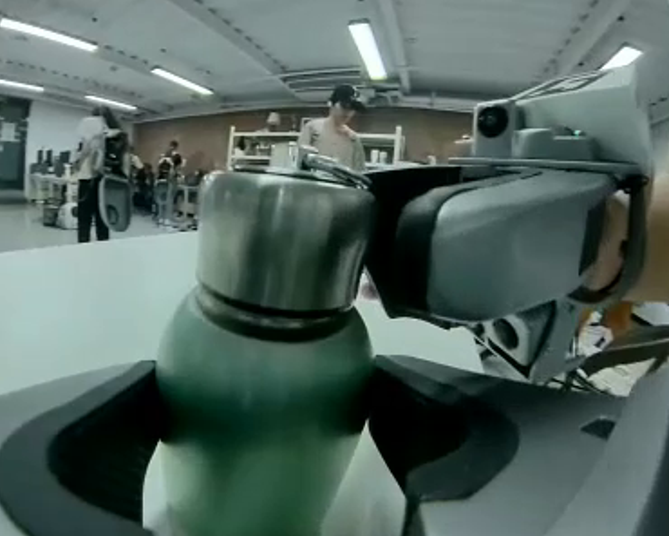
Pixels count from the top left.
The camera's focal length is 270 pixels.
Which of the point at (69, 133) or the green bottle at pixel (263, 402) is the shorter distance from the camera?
The green bottle at pixel (263, 402).
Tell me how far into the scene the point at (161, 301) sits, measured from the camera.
0.27 m.
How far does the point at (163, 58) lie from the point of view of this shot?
2.94 m.
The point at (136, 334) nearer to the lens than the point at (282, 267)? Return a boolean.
False
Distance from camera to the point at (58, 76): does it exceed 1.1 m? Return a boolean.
True
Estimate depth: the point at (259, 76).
3.82 m.
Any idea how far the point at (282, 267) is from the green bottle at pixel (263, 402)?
0.04 m.
